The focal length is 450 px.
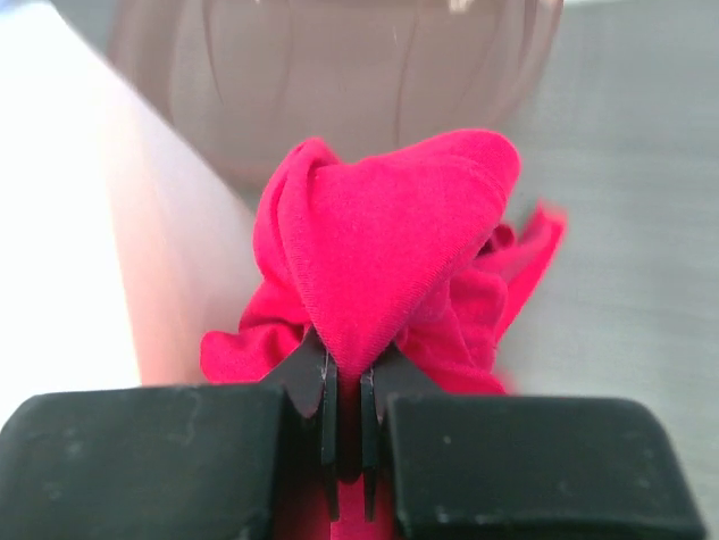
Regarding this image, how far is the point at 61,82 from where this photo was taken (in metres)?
0.205

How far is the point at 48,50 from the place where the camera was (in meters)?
0.199

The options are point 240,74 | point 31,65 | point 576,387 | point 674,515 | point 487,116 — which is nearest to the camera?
point 674,515

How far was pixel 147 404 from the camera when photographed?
34mm

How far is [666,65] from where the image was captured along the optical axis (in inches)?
17.60

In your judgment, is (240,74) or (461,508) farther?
(240,74)

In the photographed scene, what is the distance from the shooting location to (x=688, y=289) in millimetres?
383

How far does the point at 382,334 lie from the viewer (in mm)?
101

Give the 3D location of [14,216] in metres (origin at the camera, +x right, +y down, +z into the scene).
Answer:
(-0.178, -0.028, 0.228)

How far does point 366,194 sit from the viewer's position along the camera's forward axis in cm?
12.6

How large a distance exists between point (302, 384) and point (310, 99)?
0.476 m

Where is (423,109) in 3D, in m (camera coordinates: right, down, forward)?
(0.068, -0.171, 0.474)

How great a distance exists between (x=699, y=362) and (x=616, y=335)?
0.066 m

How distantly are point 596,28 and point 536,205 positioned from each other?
0.220 m

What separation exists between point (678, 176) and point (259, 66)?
1.513ft

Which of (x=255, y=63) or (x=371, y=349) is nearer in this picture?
(x=371, y=349)

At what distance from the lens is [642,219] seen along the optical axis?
0.407 metres

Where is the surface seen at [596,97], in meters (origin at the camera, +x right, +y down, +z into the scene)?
(0.243, -0.177, 0.450)

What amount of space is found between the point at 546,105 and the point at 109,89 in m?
0.404

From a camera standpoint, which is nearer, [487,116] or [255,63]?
[487,116]

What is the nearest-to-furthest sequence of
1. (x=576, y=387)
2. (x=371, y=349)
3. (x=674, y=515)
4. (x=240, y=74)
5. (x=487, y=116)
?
(x=674, y=515) → (x=371, y=349) → (x=576, y=387) → (x=487, y=116) → (x=240, y=74)

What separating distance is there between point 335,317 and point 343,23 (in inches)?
20.58

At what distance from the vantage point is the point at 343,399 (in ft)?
0.311
